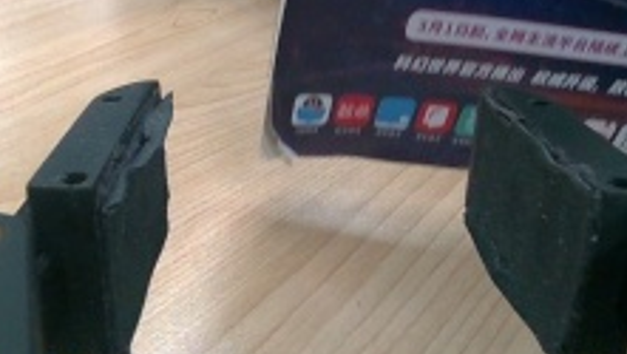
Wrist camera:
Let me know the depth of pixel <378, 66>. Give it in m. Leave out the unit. 0.207
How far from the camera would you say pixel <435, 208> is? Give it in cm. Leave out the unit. 26.5
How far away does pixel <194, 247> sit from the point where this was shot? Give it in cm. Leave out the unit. 22.7
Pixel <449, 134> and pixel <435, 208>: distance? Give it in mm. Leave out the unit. 49
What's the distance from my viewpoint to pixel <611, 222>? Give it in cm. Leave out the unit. 7.9
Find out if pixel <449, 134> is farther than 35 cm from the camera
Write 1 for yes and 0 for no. 0
